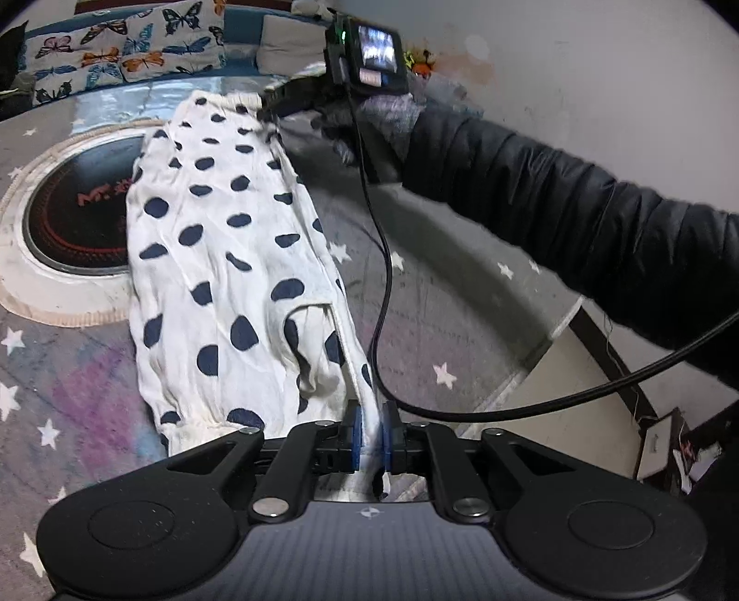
- the polka-dot garment located at (221,259) further from lens than the small screen located at (378,51)
- no
- I wonder if the surface at (87,278) is further away from the camera than the surface at (460,262).
- no
- What's the as-the-crow-flies distance from the polka-dot garment located at (221,259) to the surface at (87,278) in centimeters?
- roughly 11.3 cm
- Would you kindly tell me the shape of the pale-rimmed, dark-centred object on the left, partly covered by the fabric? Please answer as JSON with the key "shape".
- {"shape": "round"}
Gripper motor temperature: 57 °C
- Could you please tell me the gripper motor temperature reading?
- 57 °C
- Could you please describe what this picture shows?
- A white garment with dark polka dots lies on a grey star-patterned surface, with a black gripper in the foreground and a dark-sleeved arm reaching in from the right with a device that has a small screen.
- Depth to the surface at (284,505), please. (in centimeters)
- roughly 6.0 cm
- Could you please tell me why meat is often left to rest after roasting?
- Resting helps the meat keep its juices when it is sliced.
